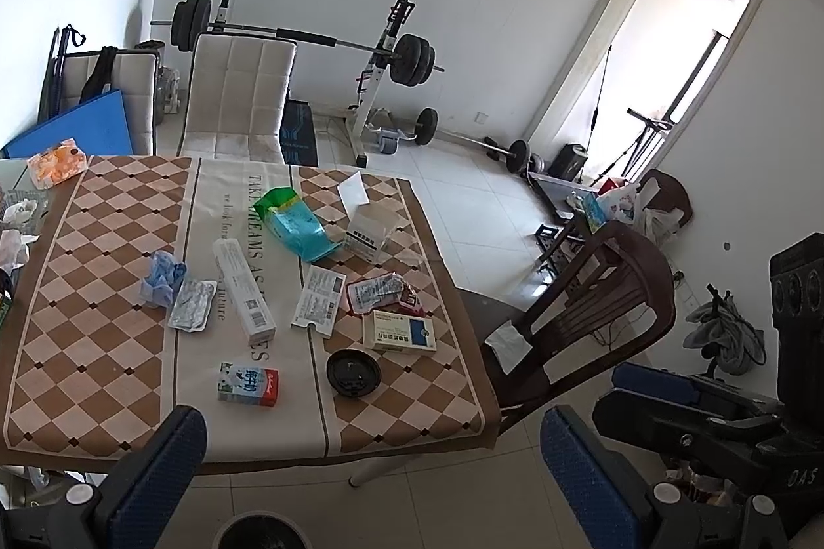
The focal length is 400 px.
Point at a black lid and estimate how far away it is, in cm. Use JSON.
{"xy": [353, 372], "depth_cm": 65.3}
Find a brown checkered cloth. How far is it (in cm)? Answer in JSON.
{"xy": [426, 401], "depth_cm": 66.8}
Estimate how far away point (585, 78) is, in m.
2.68
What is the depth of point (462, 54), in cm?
250.5
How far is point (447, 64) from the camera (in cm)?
255.9
